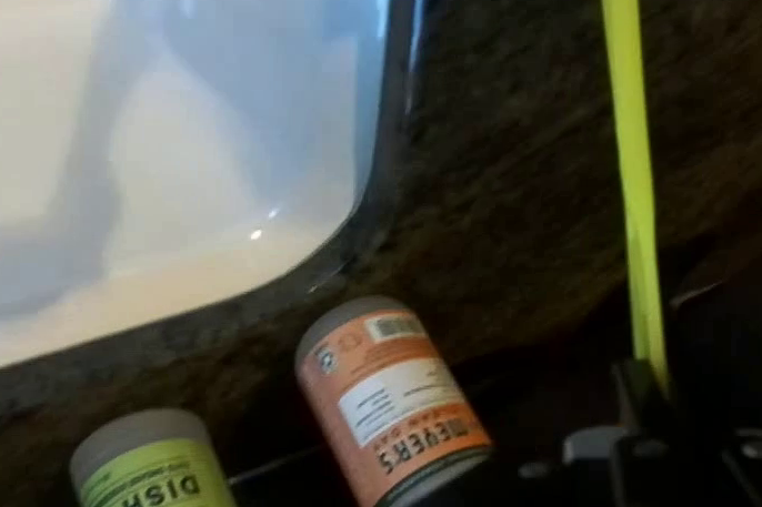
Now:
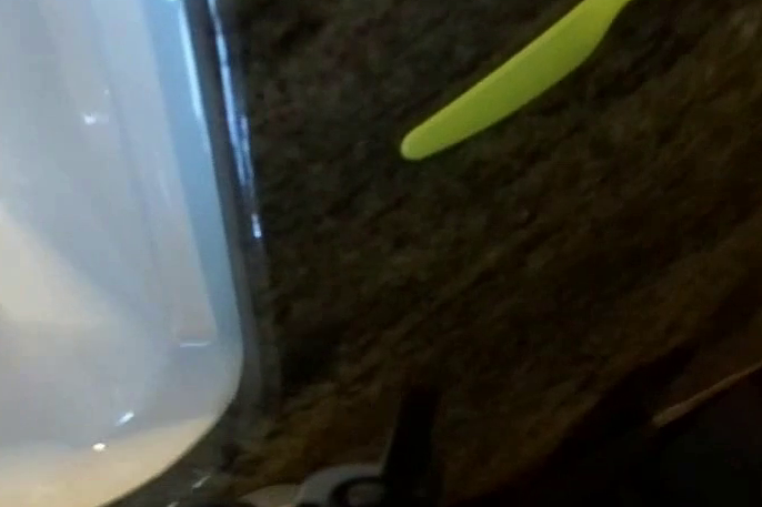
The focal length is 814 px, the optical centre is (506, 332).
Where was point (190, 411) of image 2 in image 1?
[317, 221]
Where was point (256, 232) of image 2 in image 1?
[415, 58]
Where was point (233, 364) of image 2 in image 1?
[363, 181]
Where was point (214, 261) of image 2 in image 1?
[370, 84]
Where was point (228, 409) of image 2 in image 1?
[349, 223]
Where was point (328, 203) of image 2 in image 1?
[474, 41]
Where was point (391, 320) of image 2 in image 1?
[493, 158]
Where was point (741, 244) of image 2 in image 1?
out of view
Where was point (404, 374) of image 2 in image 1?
[491, 212]
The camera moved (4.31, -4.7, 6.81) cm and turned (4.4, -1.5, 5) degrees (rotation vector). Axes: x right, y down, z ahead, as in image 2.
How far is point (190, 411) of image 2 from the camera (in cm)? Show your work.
Same point in image 1: (317, 221)
Lens distortion: small
With the camera's turn undone = (317, 221) rotated by (-4.4, 1.5, -5) degrees = (334, 300)
Disparity in x = 334 − 190 = 144 px
Pixels from centre = 334 − 506 = -172 px
Depth = (focal length × move right − pixels from centre × move ahead) / disparity = (814 × 4.31 − (-172) × 6.81) / 144 = (3508.34 − (-1171.32)) / 144 = 4679.66 / 144 = 32.5 cm
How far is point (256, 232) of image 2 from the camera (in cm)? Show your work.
Same point in image 1: (415, 58)
Lens distortion: small
With the camera's turn undone = (415, 58) rotated by (-4.4, 1.5, -5) degrees = (418, 134)
Disparity in x = 418 − 256 = 162 px
Pixels from centre = 418 − 506 = -88 px
Depth = (focal length × move right − pixels from centre × move ahead) / disparity = (814 × 4.31 − (-88) × 6.81) / 162 = (3508.34 − (-599.28)) / 162 = 4107.62 / 162 = 25.4 cm
